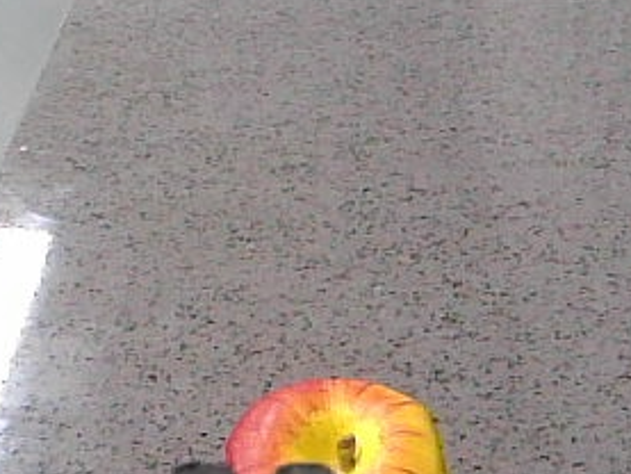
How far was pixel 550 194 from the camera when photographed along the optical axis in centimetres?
51.8

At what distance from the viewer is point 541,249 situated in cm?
48.3

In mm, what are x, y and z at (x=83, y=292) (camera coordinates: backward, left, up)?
(-462, 97, -23)

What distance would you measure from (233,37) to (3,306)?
257 mm

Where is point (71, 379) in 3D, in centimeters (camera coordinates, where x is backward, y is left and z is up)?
(-42.0, 9.2, -5.4)

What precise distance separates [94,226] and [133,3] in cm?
23.8

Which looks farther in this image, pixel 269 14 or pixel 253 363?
pixel 269 14

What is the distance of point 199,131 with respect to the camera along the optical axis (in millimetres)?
567

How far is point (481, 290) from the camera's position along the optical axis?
46.1 cm

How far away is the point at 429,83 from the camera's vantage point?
60.4 centimetres

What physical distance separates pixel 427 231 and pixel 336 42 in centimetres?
18.9

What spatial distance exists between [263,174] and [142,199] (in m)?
0.06

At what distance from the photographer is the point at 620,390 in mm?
414

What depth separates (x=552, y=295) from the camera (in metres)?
0.46

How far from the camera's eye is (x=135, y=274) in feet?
1.55

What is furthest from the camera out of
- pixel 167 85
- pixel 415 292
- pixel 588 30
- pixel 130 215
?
pixel 588 30

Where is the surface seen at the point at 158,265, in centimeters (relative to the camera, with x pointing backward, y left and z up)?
(-47.7, 6.7, -1.2)

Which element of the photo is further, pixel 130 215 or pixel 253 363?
pixel 130 215

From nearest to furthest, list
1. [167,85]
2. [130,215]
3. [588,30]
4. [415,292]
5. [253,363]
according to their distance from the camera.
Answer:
[253,363]
[415,292]
[130,215]
[167,85]
[588,30]

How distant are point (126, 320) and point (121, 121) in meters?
0.16

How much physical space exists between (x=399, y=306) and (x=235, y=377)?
0.08m

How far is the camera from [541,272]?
470 mm

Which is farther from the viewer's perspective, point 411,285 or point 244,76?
point 244,76
